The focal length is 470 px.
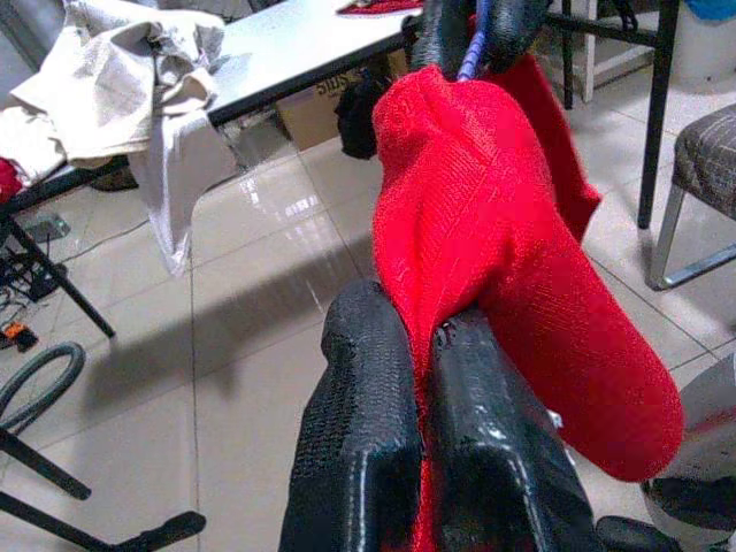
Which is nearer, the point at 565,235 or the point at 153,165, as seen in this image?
the point at 565,235

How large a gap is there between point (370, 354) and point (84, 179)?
2.409ft

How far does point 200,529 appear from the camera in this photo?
935 millimetres

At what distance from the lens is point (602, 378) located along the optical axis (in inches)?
4.29

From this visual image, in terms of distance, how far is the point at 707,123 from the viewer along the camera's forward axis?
814mm

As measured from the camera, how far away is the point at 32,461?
95.6cm

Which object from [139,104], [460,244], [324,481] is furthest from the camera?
[139,104]

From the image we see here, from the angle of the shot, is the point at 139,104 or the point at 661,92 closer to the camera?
the point at 139,104

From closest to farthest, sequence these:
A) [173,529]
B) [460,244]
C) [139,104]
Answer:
[460,244], [139,104], [173,529]

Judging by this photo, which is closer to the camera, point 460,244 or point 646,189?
point 460,244

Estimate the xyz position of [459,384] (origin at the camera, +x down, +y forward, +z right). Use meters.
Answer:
(0.014, 0.064, 0.012)

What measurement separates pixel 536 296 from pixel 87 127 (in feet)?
2.315

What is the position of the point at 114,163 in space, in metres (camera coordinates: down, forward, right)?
(-0.167, 0.673, -0.367)

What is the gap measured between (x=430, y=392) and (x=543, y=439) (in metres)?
0.016

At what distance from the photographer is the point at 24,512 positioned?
782 mm

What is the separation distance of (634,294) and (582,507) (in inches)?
46.43

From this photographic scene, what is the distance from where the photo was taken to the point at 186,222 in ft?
2.483

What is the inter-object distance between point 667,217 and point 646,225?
11.31 inches

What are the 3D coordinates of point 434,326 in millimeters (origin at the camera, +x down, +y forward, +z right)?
(7, 73, 10)

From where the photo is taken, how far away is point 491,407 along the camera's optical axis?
0.061m

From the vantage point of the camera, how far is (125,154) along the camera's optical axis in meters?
0.662

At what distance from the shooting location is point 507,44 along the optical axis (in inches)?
5.41
